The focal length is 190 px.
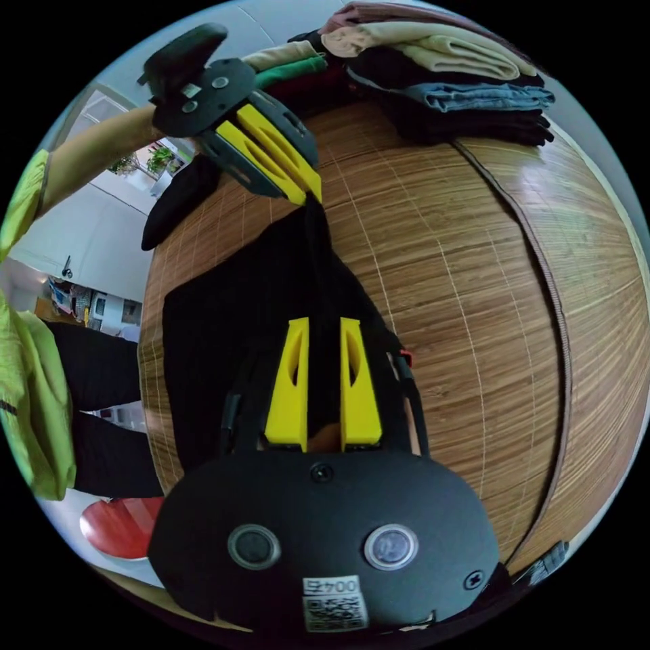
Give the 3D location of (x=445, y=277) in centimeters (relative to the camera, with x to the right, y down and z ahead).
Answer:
(10.1, -4.5, 13.9)

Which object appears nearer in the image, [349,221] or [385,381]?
[385,381]

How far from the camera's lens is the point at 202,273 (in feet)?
0.81

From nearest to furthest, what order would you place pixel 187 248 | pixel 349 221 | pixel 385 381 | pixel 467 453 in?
pixel 385 381 → pixel 467 453 → pixel 349 221 → pixel 187 248

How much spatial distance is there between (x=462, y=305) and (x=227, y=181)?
452 mm

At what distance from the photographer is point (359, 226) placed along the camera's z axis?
0.568 ft

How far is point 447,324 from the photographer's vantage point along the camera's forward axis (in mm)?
134

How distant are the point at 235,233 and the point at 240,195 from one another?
0.305 feet

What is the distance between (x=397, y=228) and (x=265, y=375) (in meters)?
0.17

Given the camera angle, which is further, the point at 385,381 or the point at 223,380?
the point at 223,380

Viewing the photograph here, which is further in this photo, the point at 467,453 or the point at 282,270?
the point at 282,270

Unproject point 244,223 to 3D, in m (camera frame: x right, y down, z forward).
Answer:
(-0.120, -0.153, 0.233)

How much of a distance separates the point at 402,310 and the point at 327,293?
0.218ft

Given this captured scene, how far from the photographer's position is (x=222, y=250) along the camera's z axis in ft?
0.78

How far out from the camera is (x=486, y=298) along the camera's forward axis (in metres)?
0.12

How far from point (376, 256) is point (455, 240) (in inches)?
3.11

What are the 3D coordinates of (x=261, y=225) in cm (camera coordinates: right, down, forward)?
(-8.6, -13.7, 21.9)

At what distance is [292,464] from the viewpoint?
0.05 metres

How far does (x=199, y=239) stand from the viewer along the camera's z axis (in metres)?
0.27

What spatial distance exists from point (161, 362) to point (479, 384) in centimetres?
43.2

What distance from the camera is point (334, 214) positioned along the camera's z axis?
185 millimetres

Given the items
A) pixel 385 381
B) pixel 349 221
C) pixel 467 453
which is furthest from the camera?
pixel 349 221

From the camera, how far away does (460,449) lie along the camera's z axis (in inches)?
4.46
